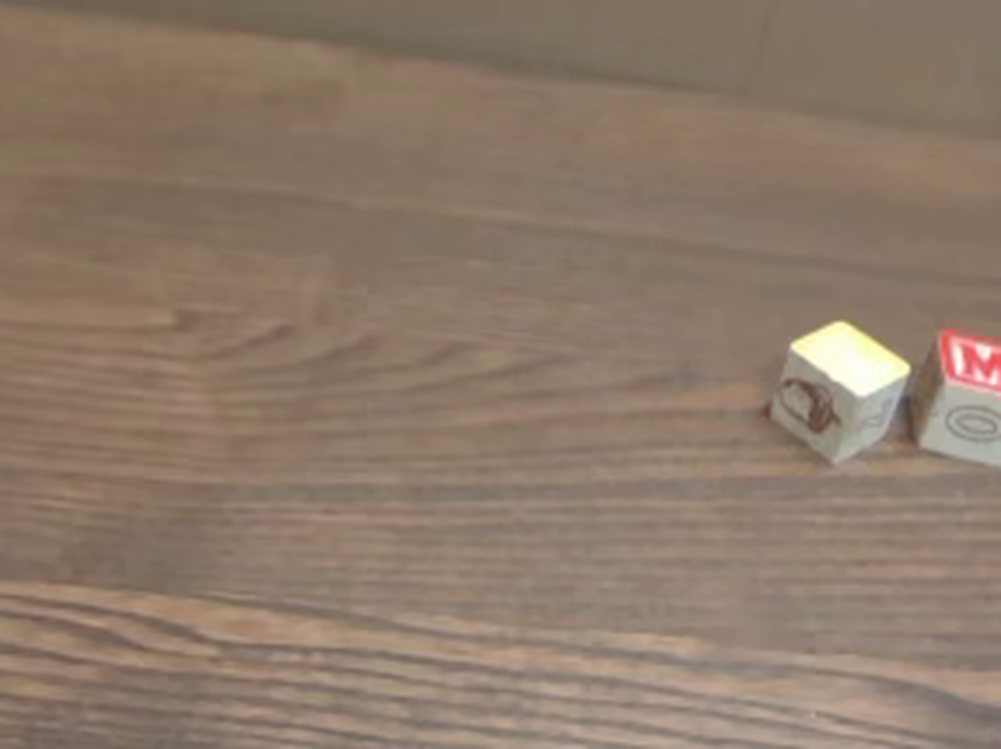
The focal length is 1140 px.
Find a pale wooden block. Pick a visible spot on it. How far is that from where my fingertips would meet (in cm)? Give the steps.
Where the fingertips would meet: at (472, 615), depth ≈ 9.5 cm
Pale wooden block: at (841, 386), depth ≈ 36.3 cm
Forward = object depth - fingertip depth = 36.3 - 9.5 = 26.8 cm
Right of the fingertips ≈ 11.5 cm
Down from the fingertips ≈ 2.2 cm
Straight-line distance = √(forward² + right² + down²) = √(26.8² + 11.5² + 2.2²) = 29.2 cm
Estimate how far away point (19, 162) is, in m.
0.47
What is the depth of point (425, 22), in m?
0.62
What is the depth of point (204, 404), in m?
0.36
